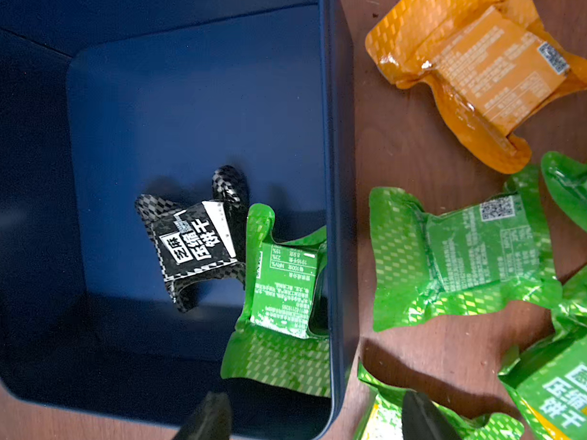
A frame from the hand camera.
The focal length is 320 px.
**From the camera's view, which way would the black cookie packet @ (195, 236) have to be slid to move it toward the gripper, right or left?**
right

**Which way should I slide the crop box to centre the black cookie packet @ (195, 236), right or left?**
left

